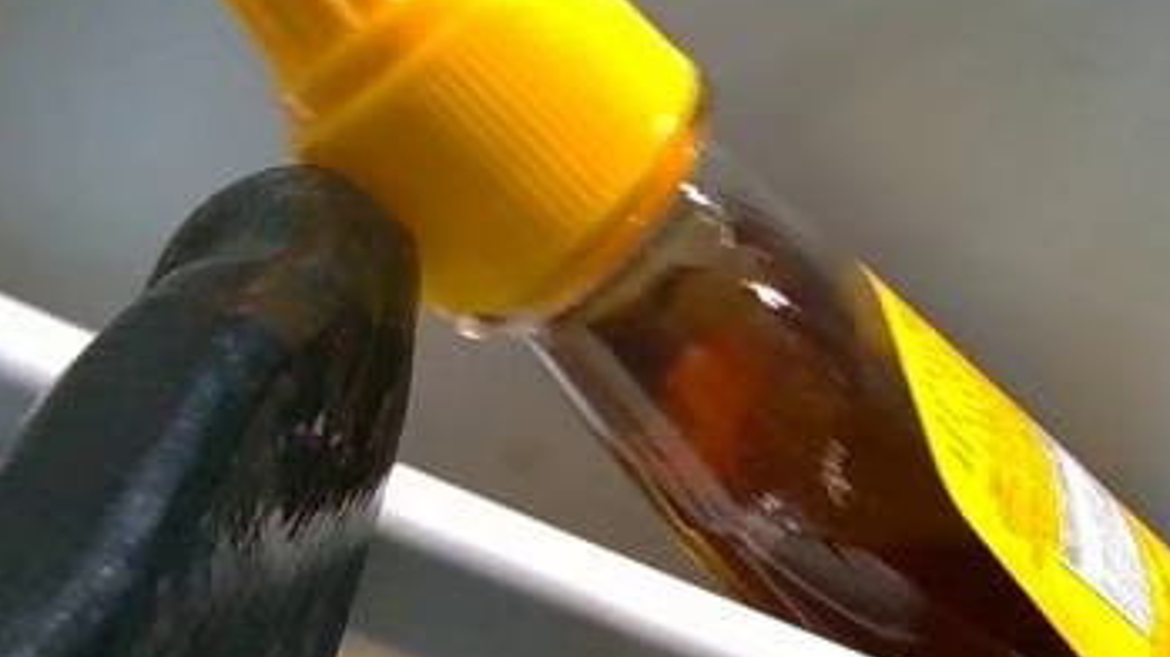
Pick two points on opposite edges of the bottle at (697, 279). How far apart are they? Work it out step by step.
Physical size ~ 2.2 cm
Edge pixels: (576, 402), (775, 202)
Apparent size = sqrt((775 - 576)**2 + (402 - 202)**2) = 282 px
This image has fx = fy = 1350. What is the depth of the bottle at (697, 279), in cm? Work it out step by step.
Depth = focal length * physical size / apparent size = 1350 * 2.2 / 282 = 10.5 cm
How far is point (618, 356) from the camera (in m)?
0.100
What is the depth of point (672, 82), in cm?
9.8
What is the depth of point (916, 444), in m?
0.110
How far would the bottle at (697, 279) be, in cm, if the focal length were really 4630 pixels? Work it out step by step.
Depth = focal length * physical size / apparent size = 4630 * 2.2 / 282 = 36.1 cm
